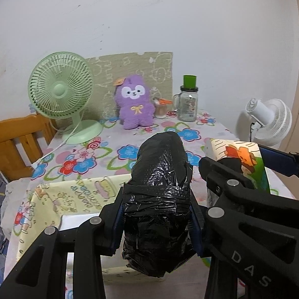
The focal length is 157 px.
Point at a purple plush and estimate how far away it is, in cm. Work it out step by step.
Position in the image: (135, 103)
Endpoints: (117, 105), (150, 98)
Span in the image = sqrt((150 - 117)**2 + (105 - 98)**2) = 34 px
Physical span ~ 12.8 cm
Depth = focal length * physical span / span in the image = 157 * 12.8 / 34 = 59.1 cm
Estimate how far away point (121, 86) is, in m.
0.57
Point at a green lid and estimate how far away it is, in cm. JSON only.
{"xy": [190, 82], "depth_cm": 54.6}
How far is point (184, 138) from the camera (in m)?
0.52
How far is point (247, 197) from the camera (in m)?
0.07
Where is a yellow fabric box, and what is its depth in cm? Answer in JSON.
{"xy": [72, 197], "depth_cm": 24.2}
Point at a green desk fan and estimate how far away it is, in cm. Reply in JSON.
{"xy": [61, 93], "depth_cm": 37.0}
